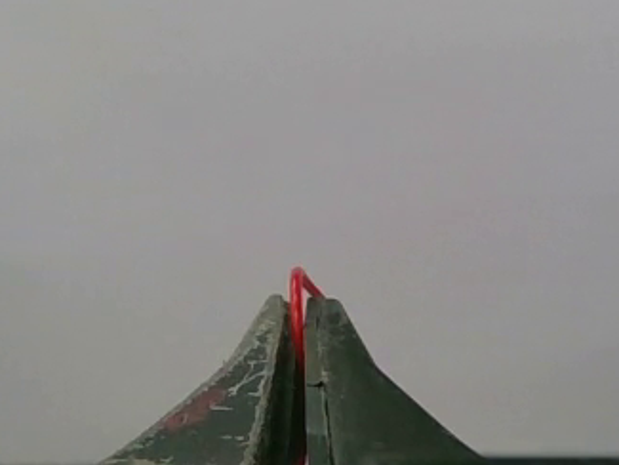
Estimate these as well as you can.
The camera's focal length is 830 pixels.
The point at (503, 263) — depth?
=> 29.8 in
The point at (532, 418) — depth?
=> 31.8 in
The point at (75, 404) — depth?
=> 28.0 in
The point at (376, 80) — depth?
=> 27.0 in
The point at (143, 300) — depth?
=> 27.5 in
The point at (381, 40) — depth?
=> 26.7 in
